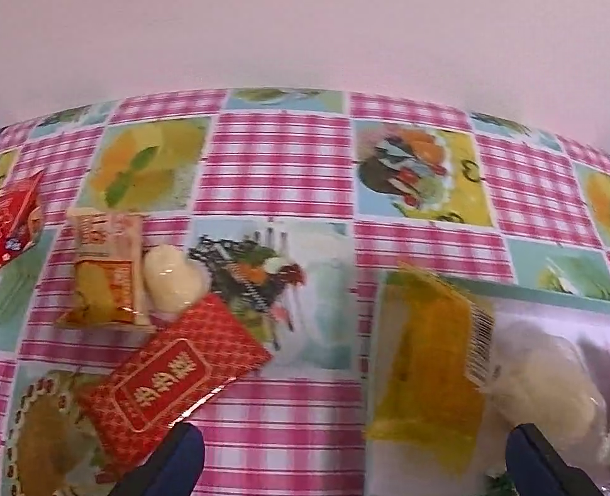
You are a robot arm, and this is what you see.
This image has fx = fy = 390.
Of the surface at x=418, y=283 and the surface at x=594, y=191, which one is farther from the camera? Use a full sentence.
Out of the surface at x=594, y=191 and the surface at x=418, y=283, the one further from the camera is the surface at x=594, y=191.
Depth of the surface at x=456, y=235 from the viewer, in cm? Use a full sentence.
From the viewpoint of this photo, the surface at x=456, y=235 is 28.1 centimetres away.
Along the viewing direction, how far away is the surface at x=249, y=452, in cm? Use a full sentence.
The range from the camera to the surface at x=249, y=452 is 18.6 centimetres.
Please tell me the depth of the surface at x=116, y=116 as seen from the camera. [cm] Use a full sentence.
The picture puts the surface at x=116, y=116 at a depth of 35.7 centimetres.
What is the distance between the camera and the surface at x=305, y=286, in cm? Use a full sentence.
The depth of the surface at x=305, y=286 is 25.0 centimetres.
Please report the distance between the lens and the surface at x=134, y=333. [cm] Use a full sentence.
The distance between the lens and the surface at x=134, y=333 is 22.9 centimetres.
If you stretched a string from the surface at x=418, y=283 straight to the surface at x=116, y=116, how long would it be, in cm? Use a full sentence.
The Euclidean distance from the surface at x=418, y=283 to the surface at x=116, y=116 measures 34.1 centimetres.
